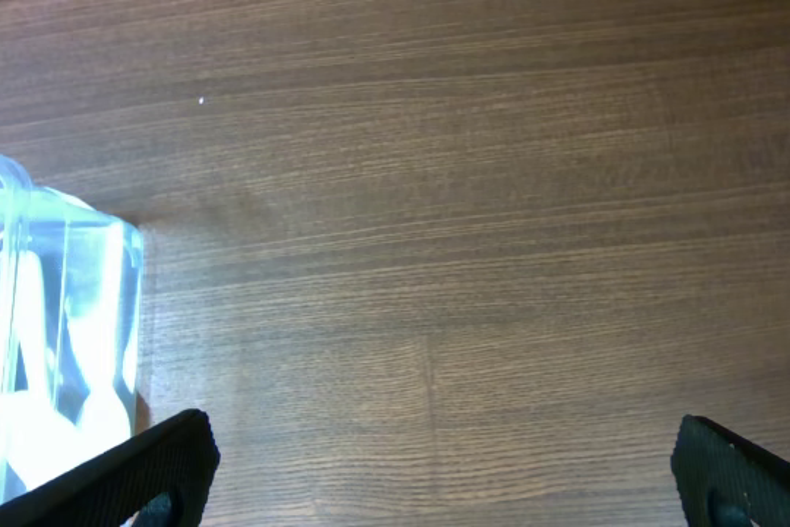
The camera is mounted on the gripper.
How far ahead along the tool axis is the container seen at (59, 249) from the TCP?
a) 43.2 cm b) 10.2 cm c) 21.0 cm d) 88.9 cm
c) 21.0 cm
how far left or right do the fingers have to go to be in line with the container
a) left by 25.4 cm b) right by 25.4 cm
a) left by 25.4 cm
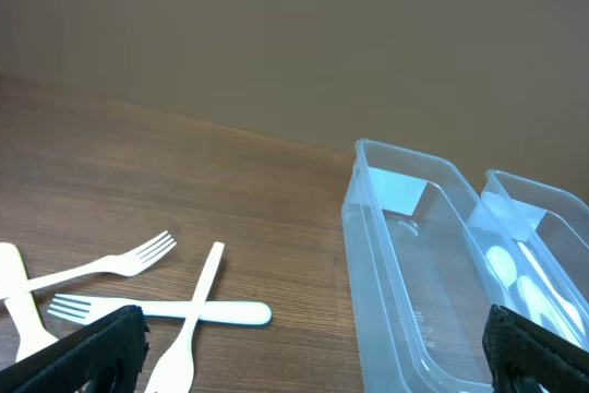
How far ahead along the tool axis is the white fork seen at (128, 263) from the TCP?
a) 9.3 cm b) 17.5 cm c) 33.0 cm d) 4.9 cm
b) 17.5 cm
how far left or right do the fingers have to go to be in line with the white fork seen at (128, 263)
a) left by 16.2 cm b) right by 16.2 cm
a) left by 16.2 cm
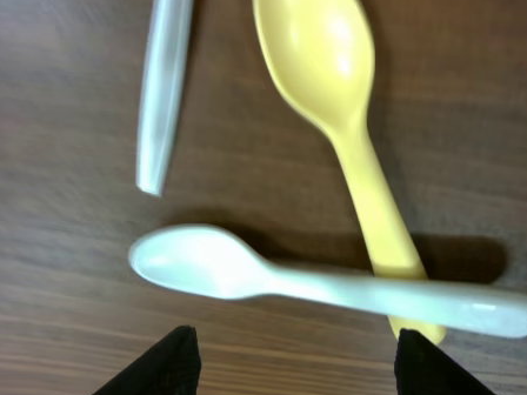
How far ahead along the tool axis is the yellow spoon from the TCP?
a) 1.6 cm b) 0.8 cm c) 3.0 cm d) 5.6 cm
d) 5.6 cm
how far left or right do the fingers have to go to be in line with the yellow spoon
Right by 0.5 cm.
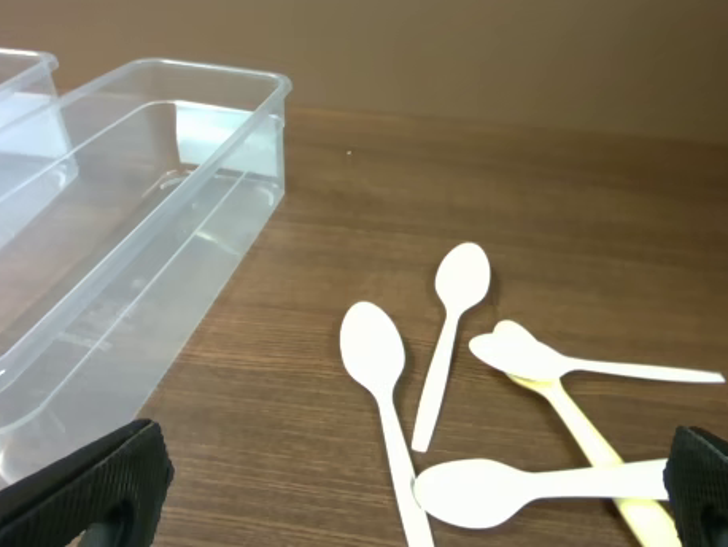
How far ahead along the tool axis is the container seen at (48, 342) from the TCP?
a) 12.9 cm b) 8.9 cm
b) 8.9 cm
how far left or right do the fingers have to go to be in line with the spoon seen at (464, 271)
a) left by 3.3 cm b) right by 3.3 cm
b) right by 3.3 cm
